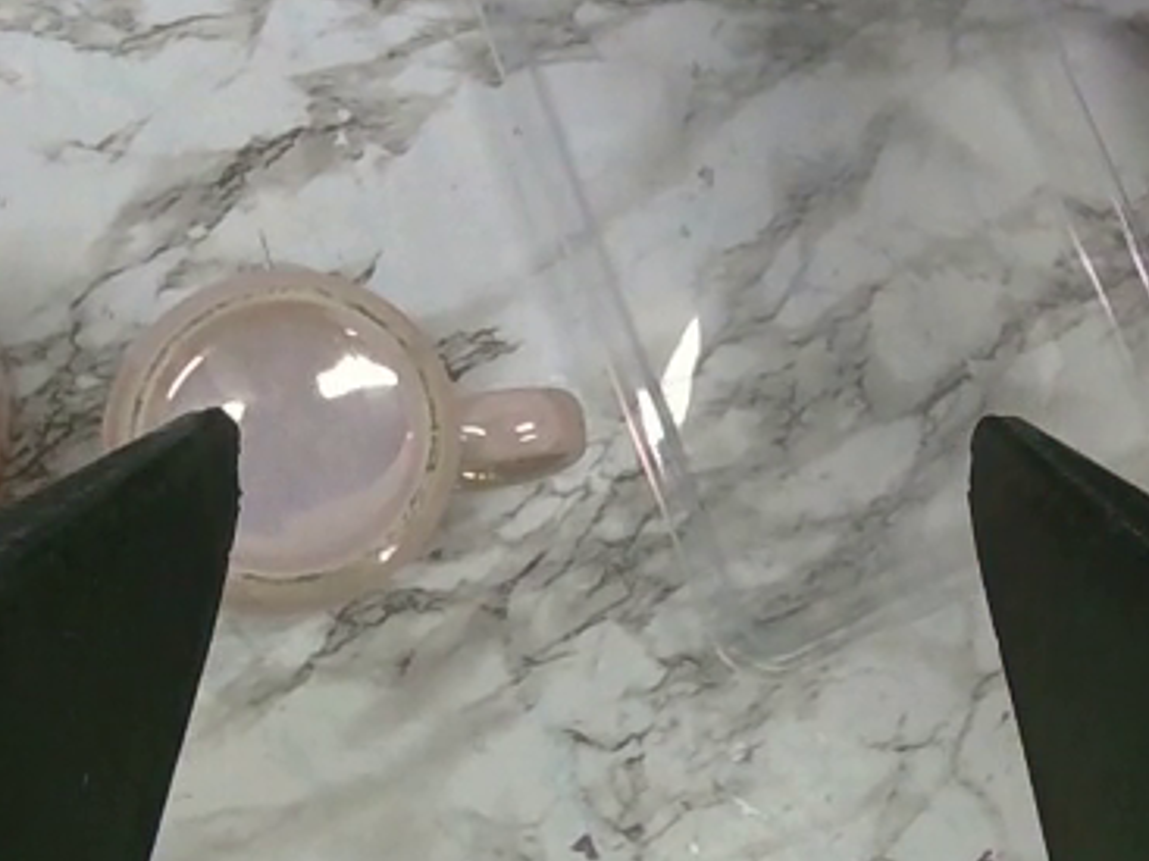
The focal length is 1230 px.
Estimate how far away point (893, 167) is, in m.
0.512
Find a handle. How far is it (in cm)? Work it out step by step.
Pixel: (518, 430)
Edge pixels: (519, 389), (524, 482)
Span in pixels = √((524 - 519)² + (482 - 389)²) = 93 px
Actual span ≈ 2.7 cm
Depth = focal length × actual span / span in pixels = 1230 × 2.7 / 93 = 35.7 cm
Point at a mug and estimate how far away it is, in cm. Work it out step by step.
Pixel: (358, 427)
Edge pixels: (218, 284), (437, 530)
Span in pixels = √((437 - 218)² + (530 - 284)²) = 329 px
Actual span ≈ 8.1 cm
Depth = focal length × actual span / span in pixels = 1230 × 8.1 / 329 = 30.3 cm
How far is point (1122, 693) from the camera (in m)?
0.102
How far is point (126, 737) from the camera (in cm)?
11.7
